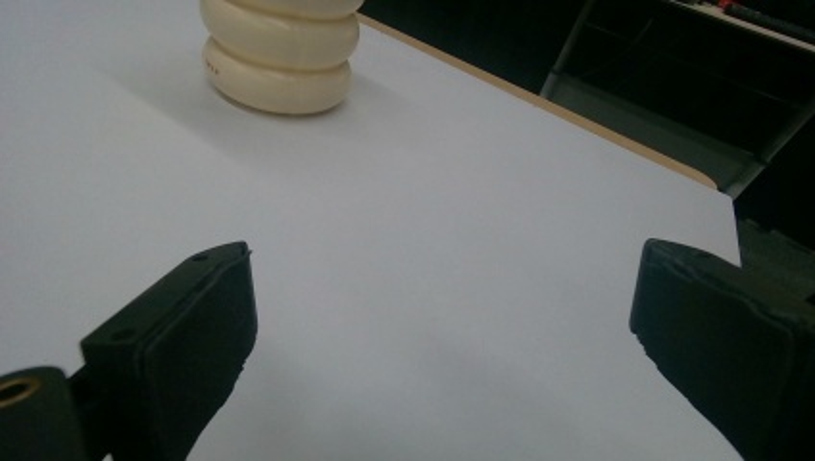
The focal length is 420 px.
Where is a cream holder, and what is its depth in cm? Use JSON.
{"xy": [275, 54], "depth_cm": 25.5}
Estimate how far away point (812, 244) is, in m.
1.84
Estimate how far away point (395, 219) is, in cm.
23.8
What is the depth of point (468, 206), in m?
0.27
